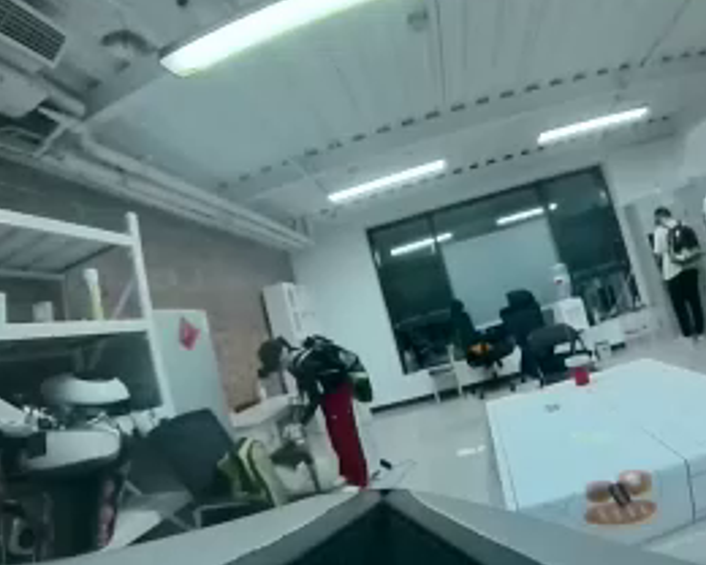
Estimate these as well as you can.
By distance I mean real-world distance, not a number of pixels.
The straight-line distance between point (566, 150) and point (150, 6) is 4.88 m.
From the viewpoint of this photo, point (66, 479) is 0.27 m away.
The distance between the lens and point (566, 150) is 4.81 m.
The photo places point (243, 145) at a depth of 3.44 m.
